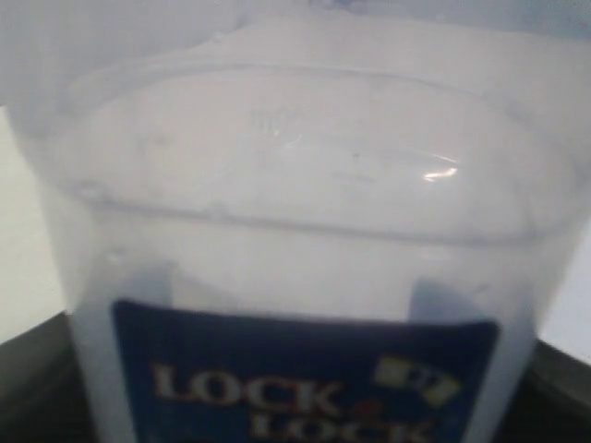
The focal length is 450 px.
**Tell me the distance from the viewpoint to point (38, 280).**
21.7 cm.

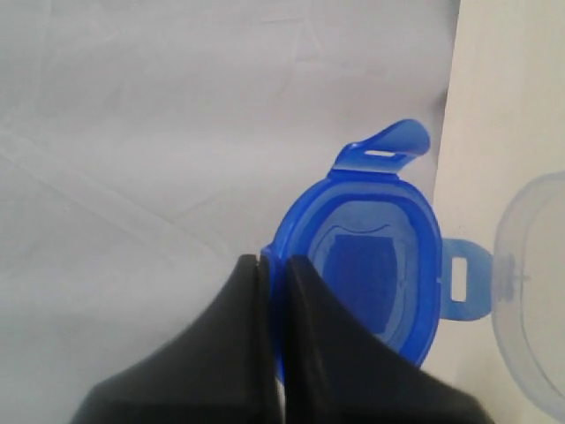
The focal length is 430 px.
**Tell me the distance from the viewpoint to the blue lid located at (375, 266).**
15.1 cm.

